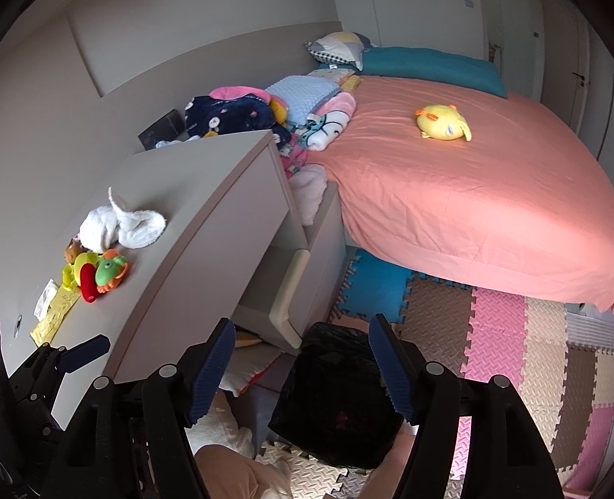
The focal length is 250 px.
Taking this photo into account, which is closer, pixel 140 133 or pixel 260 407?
pixel 140 133

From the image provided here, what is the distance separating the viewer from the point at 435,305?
2.818 ft

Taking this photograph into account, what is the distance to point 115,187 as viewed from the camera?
1.418 feet

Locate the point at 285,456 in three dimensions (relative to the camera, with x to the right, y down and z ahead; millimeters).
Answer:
(-69, 692, 614)

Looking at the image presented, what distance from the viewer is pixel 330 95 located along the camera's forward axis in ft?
3.02

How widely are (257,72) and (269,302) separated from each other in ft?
3.54

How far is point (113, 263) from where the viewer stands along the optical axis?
22.0 centimetres

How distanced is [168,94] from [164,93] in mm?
17

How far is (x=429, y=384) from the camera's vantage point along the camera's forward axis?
66 millimetres

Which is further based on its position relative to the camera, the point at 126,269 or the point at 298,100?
the point at 298,100

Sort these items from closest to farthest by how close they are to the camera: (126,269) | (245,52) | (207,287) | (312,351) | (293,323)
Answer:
1. (126,269)
2. (207,287)
3. (293,323)
4. (312,351)
5. (245,52)

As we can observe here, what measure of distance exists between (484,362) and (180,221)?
100.4cm

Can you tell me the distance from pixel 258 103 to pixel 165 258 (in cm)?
53.3

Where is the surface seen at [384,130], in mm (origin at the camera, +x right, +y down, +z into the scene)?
(297, -458, 842)

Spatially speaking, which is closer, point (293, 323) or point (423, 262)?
point (293, 323)

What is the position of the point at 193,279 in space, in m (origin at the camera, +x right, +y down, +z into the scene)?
(-0.142, 0.037, 0.286)

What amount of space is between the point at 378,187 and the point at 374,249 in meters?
0.27

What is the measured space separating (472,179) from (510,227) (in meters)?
0.19

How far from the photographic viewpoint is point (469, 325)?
77.0 centimetres

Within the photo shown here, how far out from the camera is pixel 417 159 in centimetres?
70.2

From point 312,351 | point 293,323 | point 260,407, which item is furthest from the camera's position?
point 260,407

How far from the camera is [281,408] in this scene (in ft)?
1.87

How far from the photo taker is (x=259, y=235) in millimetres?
418
